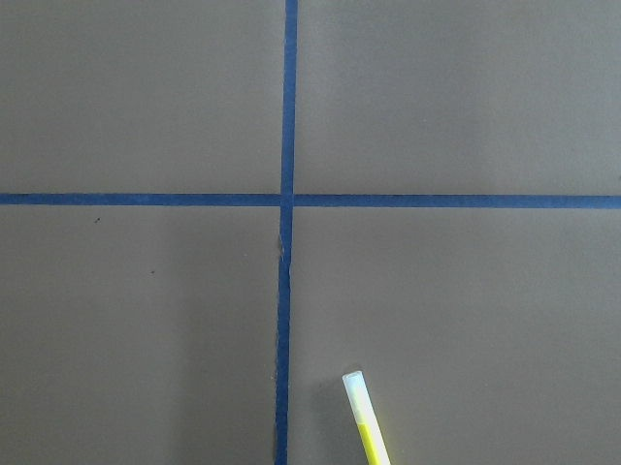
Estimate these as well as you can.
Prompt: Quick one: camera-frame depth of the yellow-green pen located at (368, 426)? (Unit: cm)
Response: 33.9 centimetres

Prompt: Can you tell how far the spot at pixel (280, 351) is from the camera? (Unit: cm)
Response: 35.6 centimetres

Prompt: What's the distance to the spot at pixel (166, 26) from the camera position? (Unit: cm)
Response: 37.7 centimetres

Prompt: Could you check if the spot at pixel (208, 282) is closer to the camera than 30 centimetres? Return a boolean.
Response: false

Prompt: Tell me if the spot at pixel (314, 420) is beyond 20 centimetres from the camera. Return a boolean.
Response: true

